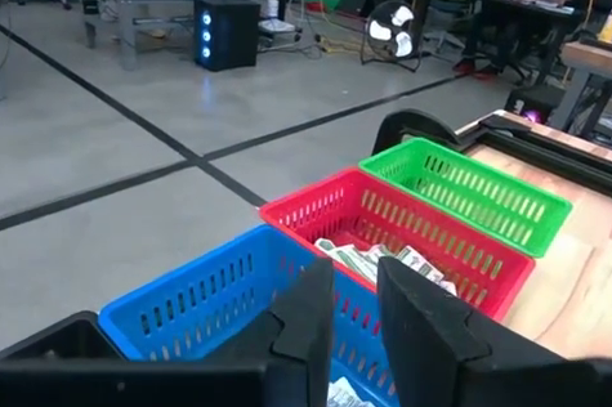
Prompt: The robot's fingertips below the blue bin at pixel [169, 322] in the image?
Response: No.

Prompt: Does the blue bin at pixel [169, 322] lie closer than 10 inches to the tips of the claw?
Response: Yes.

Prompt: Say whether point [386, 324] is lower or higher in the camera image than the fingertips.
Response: Lower.

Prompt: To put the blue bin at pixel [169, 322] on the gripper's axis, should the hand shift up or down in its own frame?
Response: Down.

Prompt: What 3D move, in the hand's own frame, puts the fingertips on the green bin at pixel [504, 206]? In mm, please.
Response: 158 millimetres to the right, 75 millimetres down and 263 millimetres forward.

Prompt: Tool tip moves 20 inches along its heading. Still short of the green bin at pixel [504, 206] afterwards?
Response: No.

